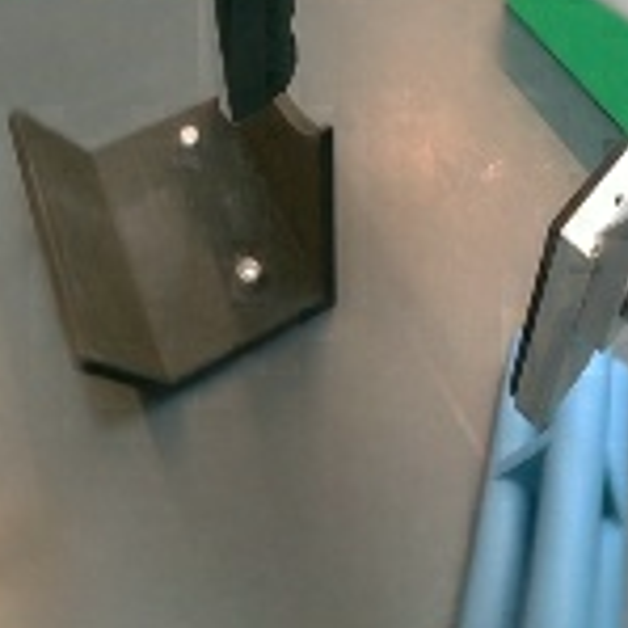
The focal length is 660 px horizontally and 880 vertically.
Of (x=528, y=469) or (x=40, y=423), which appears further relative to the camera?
(x=40, y=423)

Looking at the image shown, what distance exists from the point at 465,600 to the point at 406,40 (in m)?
0.260

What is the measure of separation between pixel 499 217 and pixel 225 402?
14.8cm

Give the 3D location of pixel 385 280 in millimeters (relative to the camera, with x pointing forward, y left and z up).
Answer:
(300, -33, 11)

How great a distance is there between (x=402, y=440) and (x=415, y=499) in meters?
0.020

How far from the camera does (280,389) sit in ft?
0.899

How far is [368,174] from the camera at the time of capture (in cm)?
33.2

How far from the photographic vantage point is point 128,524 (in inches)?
9.79

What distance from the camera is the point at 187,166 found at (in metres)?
0.329

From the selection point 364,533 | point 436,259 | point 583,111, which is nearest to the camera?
point 364,533

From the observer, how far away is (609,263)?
10.8 cm

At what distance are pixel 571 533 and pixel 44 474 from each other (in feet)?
0.638

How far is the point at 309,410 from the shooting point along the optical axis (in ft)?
0.881

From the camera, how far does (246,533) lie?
245mm

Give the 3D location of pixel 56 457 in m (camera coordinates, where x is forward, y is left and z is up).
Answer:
(0.263, 0.101, -0.043)

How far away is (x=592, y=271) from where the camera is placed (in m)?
0.111

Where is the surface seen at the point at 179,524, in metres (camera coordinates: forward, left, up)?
(0.248, 0.050, -0.059)

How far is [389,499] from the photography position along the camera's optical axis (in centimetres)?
24.8

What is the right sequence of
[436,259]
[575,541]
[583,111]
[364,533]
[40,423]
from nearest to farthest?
1. [575,541]
2. [364,533]
3. [40,423]
4. [436,259]
5. [583,111]

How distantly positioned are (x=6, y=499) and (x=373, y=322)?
15.6cm

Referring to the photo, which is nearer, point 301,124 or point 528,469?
point 528,469

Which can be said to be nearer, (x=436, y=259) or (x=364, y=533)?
(x=364, y=533)

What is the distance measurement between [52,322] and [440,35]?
0.245 meters
